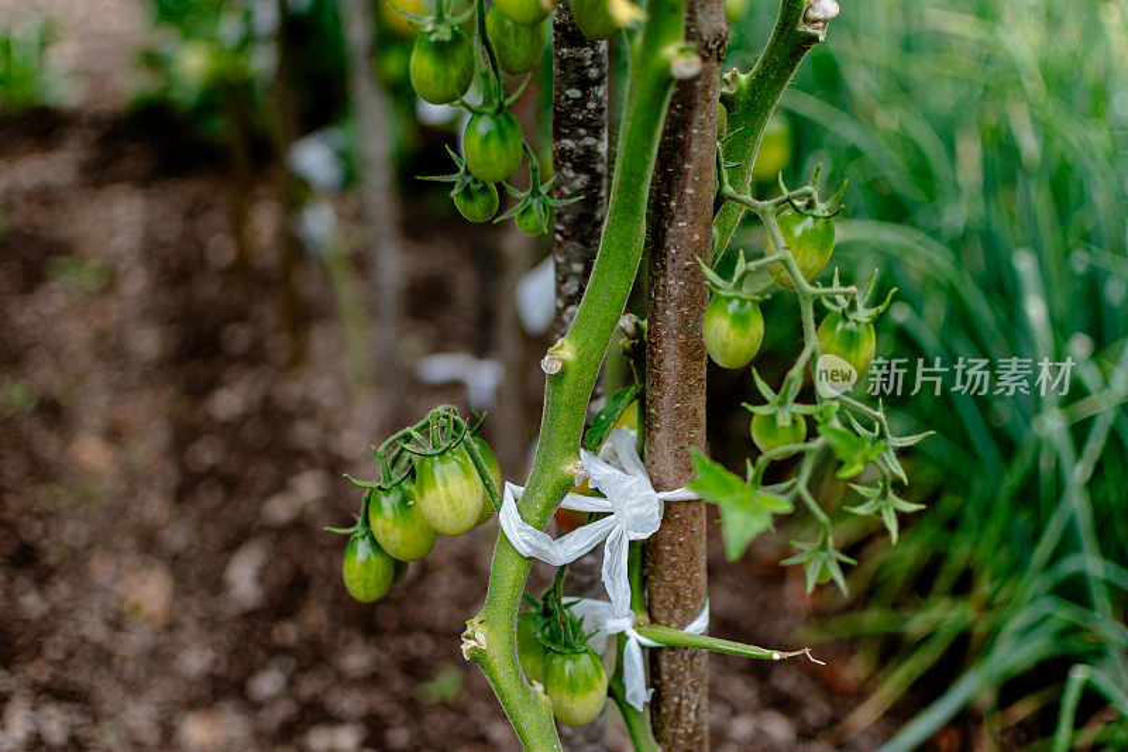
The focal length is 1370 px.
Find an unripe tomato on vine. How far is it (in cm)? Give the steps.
Pixel: (449, 491)
Edges: (440, 455), (460, 534)
Size in pixels = √((460 − 440)² + (534 − 455)²) = 81 px
Physical size ≈ 3.0 cm
Distance from the camera = focal length × physical size ÷ size in pixels = 1370 × 3.0 ÷ 81 = 50.7 cm
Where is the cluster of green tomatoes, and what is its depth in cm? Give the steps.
Pixel: (748, 319)
Edges: (762, 449), (812, 201)
Size in pixels = √((812 − 762)² + (449 − 201)²) = 253 px
Physical size ≈ 8.9 cm
Distance from the camera = focal length × physical size ÷ size in pixels = 1370 × 8.9 ÷ 253 = 48.2 cm
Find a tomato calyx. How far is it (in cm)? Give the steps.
Pixel: (533, 201)
Edges: (528, 143), (532, 234)
Size in pixels = √((532 − 528)² + (234 − 143)²) = 91 px
Physical size ≈ 3.4 cm
Distance from the camera = focal length × physical size ÷ size in pixels = 1370 × 3.4 ÷ 91 = 51.2 cm
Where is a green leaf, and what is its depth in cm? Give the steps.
Pixel: (736, 504)
Edges: (693, 453), (762, 531)
Size in pixels = √((762 − 693)² + (531 − 453)²) = 104 px
Physical size ≈ 3.2 cm
Distance from the camera = focal length × physical size ÷ size in pixels = 1370 × 3.2 ÷ 104 = 42.2 cm
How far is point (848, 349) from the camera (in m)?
0.48
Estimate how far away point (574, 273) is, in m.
0.57
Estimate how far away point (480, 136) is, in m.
0.49
